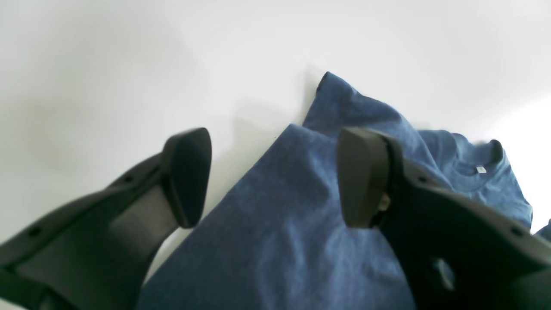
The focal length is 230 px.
Seen from the camera, pixel x=285, y=83 lies at a depth of 19.4 centimetres.
The distance between the lens and pixel x=451, y=42 is 25.7 centimetres.
Between pixel x=381, y=293 and pixel x=22, y=140, the object deeper in the scene is pixel x=381, y=293.
Pixel x=329, y=216 is at a depth of 21.2 centimetres.
Out of pixel x=251, y=16 and pixel x=120, y=127, the one further from the camera is pixel x=251, y=16.
Measured in 3D, the distance from pixel x=22, y=140 to pixel x=329, y=216 is 22.2 centimetres.
The distance separating pixel x=251, y=16 and pixel x=120, y=127 is roughly 12.6 centimetres.
